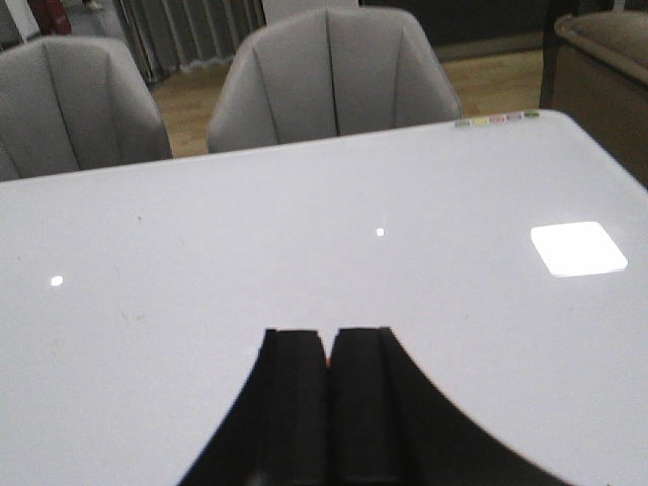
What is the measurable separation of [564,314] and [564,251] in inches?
3.82

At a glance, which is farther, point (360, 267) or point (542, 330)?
point (360, 267)

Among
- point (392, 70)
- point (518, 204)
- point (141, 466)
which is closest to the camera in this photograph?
point (141, 466)

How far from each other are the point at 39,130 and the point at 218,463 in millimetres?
1265

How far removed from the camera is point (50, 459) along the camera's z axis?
428mm

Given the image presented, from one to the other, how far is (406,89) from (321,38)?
0.199 m

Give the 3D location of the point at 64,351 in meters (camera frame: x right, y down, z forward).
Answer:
(-0.270, 0.127, 0.530)

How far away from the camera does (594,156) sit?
2.295ft

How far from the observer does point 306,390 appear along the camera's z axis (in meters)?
0.088

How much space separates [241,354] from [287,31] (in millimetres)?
711

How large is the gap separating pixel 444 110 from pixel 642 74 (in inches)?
26.11

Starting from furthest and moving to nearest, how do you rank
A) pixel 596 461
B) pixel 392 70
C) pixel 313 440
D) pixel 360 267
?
pixel 392 70 > pixel 360 267 > pixel 596 461 > pixel 313 440

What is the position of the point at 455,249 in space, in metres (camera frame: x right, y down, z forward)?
(0.155, 0.021, 0.577)

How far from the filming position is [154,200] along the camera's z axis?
76.7cm

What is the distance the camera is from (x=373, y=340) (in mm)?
104

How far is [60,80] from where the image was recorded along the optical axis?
1.119 metres

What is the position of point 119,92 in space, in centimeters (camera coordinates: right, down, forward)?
(-42.9, -29.6, 107.4)

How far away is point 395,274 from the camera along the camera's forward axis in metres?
0.556

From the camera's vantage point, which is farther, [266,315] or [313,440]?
[266,315]

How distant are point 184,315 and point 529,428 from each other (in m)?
0.355

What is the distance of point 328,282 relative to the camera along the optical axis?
0.560 meters

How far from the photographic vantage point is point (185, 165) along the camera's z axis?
84.9 centimetres

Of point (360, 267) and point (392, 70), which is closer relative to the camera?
point (360, 267)
